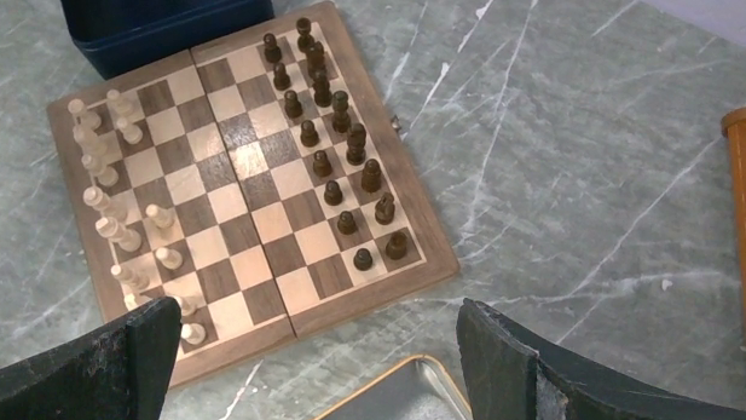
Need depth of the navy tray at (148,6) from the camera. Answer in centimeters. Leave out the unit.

53.5

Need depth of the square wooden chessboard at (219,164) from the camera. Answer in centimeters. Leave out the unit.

46.0

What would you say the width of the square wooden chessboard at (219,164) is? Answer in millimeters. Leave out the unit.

286

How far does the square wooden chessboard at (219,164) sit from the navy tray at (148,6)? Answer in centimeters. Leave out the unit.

21.0

